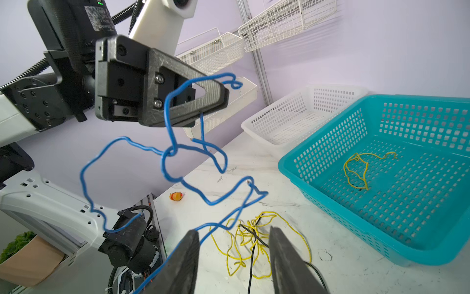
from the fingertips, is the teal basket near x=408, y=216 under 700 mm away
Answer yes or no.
yes
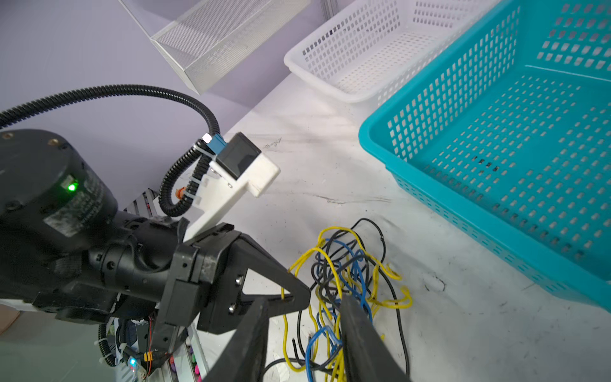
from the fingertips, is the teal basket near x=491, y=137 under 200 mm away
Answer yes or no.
no
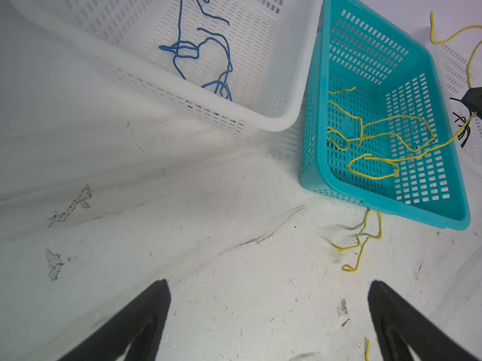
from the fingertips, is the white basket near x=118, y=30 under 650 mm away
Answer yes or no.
yes
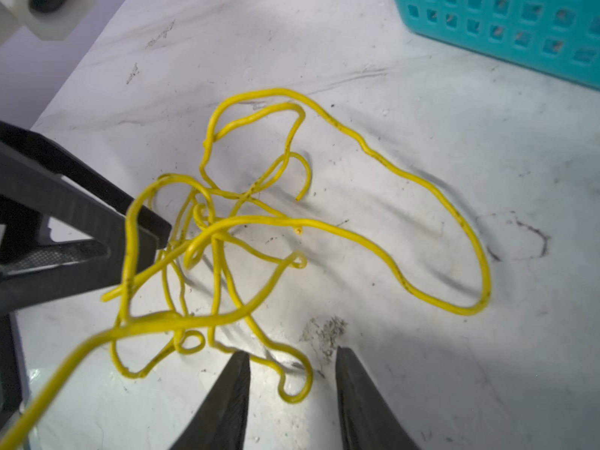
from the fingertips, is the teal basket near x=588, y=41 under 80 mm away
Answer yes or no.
no
